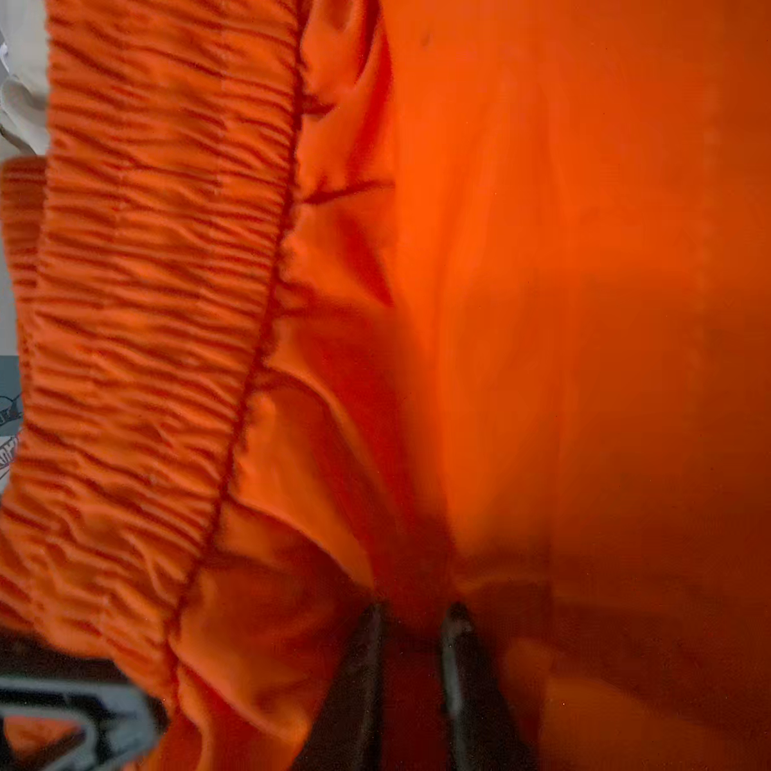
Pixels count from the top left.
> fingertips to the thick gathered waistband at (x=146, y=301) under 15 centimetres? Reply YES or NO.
YES.
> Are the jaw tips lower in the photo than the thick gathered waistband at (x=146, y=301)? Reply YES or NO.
YES.
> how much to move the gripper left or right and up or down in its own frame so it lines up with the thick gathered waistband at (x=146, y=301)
Left by 5.2 centimetres and up by 6.2 centimetres.
